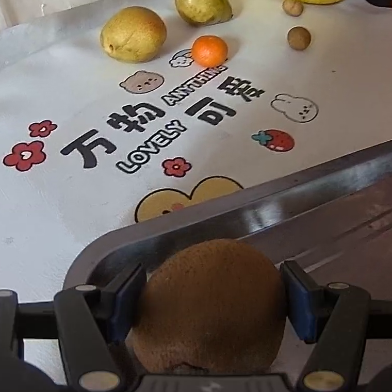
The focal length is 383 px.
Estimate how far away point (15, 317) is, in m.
0.08
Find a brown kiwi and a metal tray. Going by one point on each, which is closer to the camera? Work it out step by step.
Brown kiwi: pixel (208, 308), depth ≈ 11.8 cm
Metal tray: pixel (389, 212), depth ≈ 23.3 cm
Compare the depths: 11.8 < 23.3
Closer to the camera: brown kiwi
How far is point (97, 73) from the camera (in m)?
0.33
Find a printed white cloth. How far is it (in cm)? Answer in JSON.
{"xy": [2, 212], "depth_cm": 20.8}
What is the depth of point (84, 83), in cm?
31.5
